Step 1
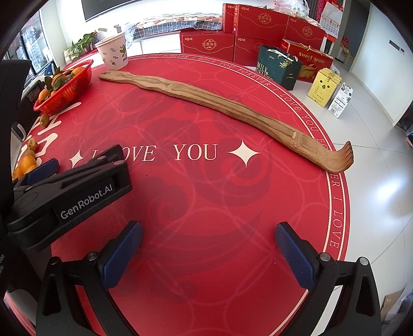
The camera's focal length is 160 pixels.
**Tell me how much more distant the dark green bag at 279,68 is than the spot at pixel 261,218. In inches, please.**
25.7

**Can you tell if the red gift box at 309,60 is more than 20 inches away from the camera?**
yes

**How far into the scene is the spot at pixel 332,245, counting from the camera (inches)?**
3.9

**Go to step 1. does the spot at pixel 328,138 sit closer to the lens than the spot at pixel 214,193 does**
no

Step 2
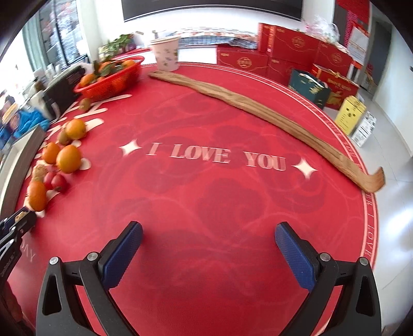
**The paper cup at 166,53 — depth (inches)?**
10.0

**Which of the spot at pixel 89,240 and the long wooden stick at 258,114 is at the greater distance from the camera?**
long wooden stick at 258,114

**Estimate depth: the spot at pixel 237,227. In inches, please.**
4.5

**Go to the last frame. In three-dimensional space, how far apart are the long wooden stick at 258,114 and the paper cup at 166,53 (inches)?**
9.8

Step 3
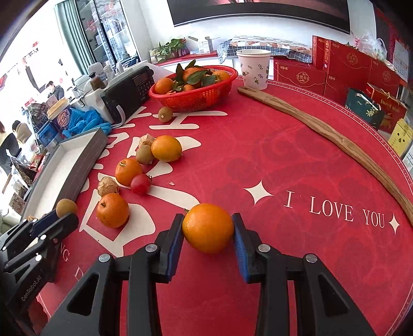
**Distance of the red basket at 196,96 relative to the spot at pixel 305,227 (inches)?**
8.7

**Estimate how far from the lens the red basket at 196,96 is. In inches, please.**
8.6

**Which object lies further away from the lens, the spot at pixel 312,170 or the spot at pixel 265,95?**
spot at pixel 265,95

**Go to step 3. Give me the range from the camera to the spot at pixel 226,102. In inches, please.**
10.5

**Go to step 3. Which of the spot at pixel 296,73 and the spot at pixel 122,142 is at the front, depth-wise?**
spot at pixel 122,142

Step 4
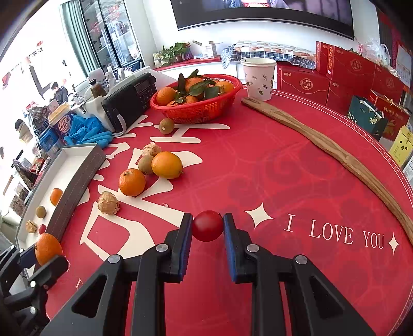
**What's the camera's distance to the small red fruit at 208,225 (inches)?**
4.3

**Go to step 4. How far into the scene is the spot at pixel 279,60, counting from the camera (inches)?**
38.3

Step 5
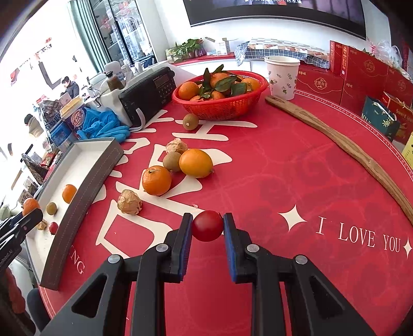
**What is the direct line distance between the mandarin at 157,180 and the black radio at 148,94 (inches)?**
9.0

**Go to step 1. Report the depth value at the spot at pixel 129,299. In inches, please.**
3.3

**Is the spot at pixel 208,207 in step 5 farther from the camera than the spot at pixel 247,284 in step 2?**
yes

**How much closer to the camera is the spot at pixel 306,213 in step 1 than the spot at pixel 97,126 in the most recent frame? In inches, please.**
6.5

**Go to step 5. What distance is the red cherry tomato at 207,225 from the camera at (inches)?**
4.2

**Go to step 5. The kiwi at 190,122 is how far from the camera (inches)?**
9.2

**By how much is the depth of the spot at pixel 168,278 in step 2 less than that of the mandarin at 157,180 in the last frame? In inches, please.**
2.7

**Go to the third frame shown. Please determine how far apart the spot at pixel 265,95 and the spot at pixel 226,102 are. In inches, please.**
2.9

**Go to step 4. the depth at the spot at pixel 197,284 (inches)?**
4.5

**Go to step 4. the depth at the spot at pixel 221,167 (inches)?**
7.5

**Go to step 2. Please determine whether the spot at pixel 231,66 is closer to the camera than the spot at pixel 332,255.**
no

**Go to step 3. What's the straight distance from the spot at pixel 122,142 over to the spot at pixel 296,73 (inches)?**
49.0

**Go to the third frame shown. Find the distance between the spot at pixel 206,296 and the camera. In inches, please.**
3.9

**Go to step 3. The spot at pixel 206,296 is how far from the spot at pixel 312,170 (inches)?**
6.4

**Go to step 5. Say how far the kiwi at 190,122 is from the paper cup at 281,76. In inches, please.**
7.4

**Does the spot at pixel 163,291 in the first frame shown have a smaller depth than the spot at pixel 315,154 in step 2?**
yes

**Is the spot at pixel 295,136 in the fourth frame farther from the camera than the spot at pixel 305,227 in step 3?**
yes

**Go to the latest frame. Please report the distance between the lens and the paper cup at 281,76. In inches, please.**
8.9

